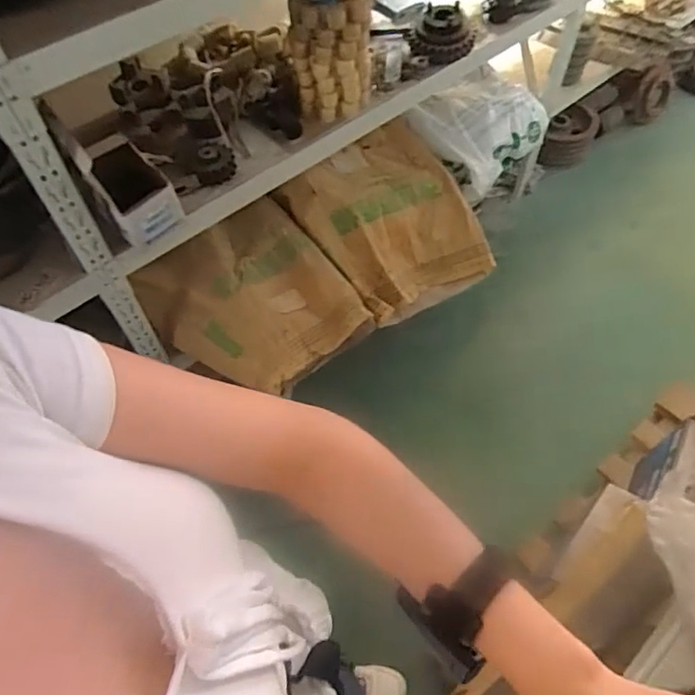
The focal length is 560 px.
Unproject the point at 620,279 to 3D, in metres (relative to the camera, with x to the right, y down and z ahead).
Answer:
(0.912, -0.226, 1.859)

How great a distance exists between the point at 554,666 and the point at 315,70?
1074mm

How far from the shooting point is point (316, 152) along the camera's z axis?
1.122m

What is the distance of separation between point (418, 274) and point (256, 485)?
116.4 centimetres

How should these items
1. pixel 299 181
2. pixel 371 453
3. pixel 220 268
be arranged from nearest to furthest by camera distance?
1. pixel 371 453
2. pixel 220 268
3. pixel 299 181

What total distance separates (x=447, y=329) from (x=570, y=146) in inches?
33.87

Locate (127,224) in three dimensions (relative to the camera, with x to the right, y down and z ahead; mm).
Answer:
(-354, -197, 896)

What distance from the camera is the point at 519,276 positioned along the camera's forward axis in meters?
1.926

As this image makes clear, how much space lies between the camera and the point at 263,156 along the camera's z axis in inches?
43.72

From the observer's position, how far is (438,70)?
4.097 ft

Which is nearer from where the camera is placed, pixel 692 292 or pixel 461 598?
pixel 461 598

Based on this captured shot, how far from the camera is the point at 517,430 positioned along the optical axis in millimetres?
1719

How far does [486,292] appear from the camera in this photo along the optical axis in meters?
1.920

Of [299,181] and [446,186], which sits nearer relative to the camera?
[299,181]

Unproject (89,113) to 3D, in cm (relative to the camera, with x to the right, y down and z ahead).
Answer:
(-52.0, -47.2, 112.3)

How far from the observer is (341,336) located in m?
1.230

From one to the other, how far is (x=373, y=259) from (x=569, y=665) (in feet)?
3.735

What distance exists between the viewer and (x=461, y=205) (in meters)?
1.472

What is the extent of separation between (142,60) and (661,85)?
2.022 m

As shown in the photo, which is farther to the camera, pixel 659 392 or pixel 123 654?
pixel 659 392

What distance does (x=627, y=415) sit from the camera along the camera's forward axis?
167.0 cm

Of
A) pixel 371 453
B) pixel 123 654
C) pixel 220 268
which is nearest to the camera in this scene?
pixel 123 654

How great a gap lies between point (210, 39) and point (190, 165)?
1.174ft
